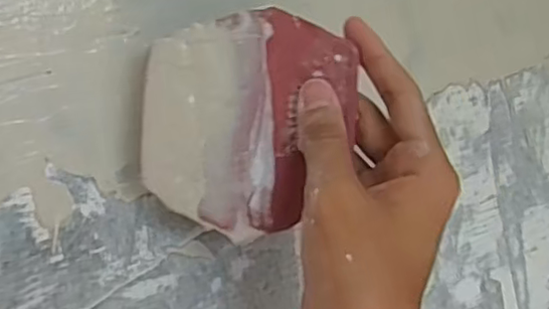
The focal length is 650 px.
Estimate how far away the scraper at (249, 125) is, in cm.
29.2
